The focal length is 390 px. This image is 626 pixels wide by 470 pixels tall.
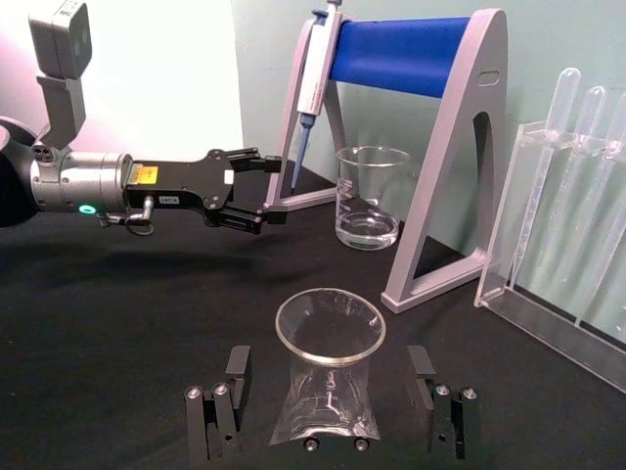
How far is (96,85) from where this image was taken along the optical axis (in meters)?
0.845

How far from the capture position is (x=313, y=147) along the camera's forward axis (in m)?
0.748

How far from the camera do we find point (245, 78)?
3.113 ft

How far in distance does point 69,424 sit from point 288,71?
68.9 cm

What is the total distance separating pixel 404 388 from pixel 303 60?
39.6cm

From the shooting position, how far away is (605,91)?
0.902ft

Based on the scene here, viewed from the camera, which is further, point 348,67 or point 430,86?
point 348,67

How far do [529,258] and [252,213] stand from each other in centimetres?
29.8

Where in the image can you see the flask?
(327, 377)

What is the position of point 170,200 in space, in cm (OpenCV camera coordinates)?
(-13.0, -3.2, 35.6)

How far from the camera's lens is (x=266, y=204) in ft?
1.938

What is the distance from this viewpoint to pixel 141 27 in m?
0.835

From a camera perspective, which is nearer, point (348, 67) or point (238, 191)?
point (348, 67)

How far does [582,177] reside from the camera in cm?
33.9

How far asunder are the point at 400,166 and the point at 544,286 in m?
0.202

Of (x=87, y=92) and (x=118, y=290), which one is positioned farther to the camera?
(x=87, y=92)

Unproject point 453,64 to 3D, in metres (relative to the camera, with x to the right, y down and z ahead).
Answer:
(0.120, -0.143, 0.321)

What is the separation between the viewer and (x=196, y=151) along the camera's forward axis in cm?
101.0
